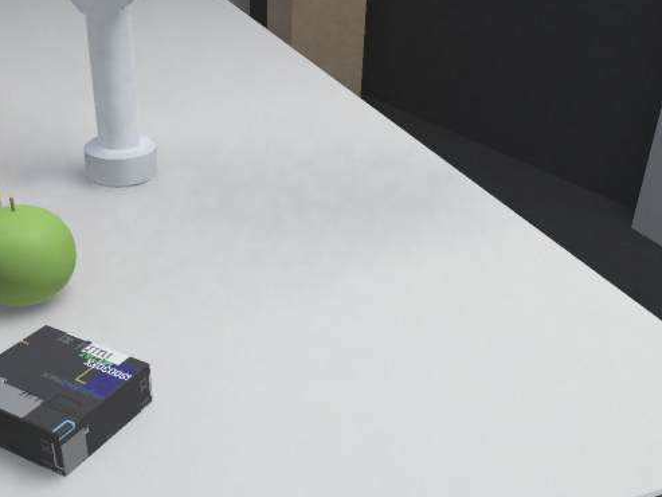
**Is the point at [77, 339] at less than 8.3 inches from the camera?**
no

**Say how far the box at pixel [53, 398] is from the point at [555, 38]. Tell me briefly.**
Roughly 103.1 inches.

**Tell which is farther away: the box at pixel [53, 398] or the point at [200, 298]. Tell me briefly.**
That would be the point at [200, 298].

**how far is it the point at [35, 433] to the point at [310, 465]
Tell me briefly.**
Roughly 5.8 inches.

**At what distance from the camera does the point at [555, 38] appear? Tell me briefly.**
106.6 inches.

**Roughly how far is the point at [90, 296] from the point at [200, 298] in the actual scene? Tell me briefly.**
It comes to 3.2 inches.

